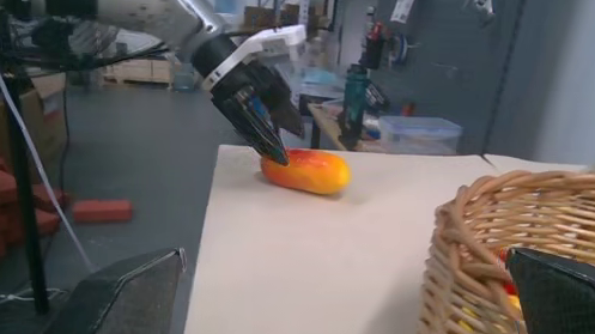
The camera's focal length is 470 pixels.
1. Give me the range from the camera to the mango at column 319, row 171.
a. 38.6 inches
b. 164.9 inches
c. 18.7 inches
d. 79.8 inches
c
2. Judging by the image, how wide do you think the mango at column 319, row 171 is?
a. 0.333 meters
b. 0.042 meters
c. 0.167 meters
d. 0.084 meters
b
